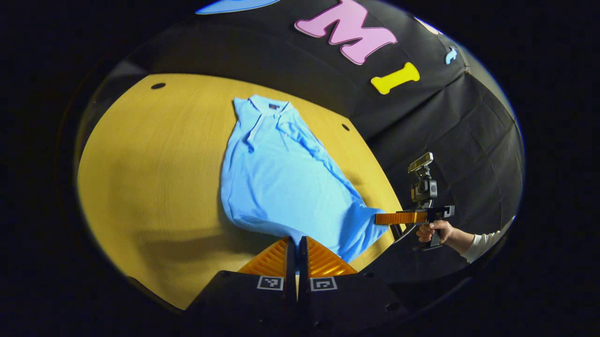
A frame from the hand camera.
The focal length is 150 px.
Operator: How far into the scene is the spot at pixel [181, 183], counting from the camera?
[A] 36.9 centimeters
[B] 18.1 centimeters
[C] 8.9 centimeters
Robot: [B]
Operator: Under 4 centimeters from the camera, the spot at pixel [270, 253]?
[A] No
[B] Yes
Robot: [A]
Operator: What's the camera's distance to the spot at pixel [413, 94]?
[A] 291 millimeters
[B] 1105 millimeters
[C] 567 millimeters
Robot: [C]
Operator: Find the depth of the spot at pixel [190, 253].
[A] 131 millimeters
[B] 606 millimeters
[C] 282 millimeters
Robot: [A]
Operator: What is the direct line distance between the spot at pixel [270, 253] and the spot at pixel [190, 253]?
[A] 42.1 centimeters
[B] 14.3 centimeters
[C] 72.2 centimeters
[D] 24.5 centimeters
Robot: [B]
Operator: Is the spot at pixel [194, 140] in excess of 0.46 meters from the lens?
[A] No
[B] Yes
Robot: [A]
